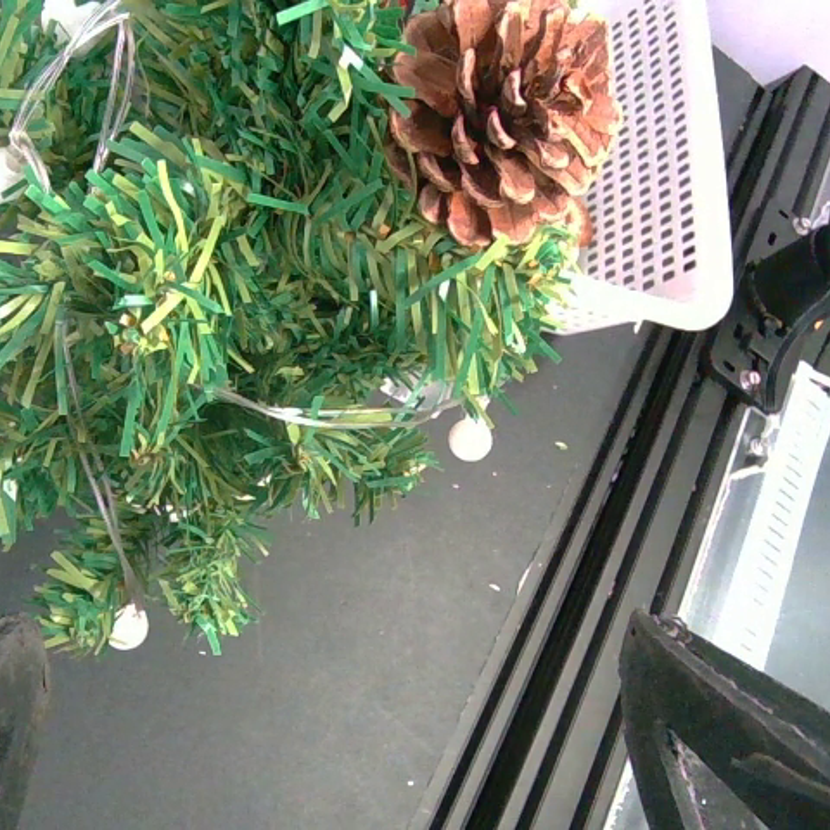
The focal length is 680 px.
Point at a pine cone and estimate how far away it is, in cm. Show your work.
Location: (510, 125)
Edge pixels: (391, 123), (619, 123)
Size in pixels = 619 - 391 = 228 px
Actual size ~ 4.1 cm
Depth = focal length * actual size / size in pixels = 680 * 4.1 / 228 = 12.2 cm
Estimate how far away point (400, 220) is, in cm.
13.4
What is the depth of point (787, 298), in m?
0.495
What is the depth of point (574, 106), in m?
0.114
